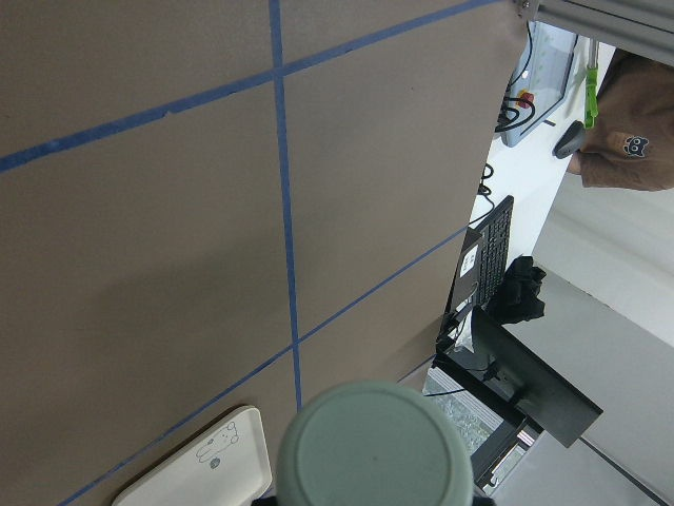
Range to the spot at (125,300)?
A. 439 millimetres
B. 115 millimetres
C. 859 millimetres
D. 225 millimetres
A
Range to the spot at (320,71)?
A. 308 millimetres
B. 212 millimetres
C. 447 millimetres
C
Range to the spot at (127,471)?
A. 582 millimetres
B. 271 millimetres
A
